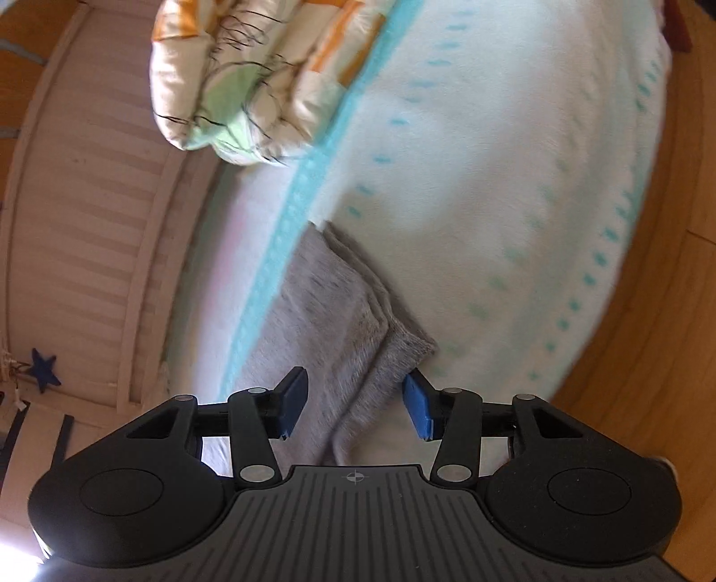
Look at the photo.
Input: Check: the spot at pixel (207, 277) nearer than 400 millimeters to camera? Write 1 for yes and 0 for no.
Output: 0
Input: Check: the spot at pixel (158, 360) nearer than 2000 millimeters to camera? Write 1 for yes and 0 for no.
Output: 1
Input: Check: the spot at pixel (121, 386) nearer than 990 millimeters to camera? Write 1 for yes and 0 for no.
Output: 0
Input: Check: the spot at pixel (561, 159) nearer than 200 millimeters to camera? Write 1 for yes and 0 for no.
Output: 1
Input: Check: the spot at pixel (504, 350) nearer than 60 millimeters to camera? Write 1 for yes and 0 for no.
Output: 0
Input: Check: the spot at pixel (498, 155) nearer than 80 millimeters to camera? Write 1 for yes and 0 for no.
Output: 0
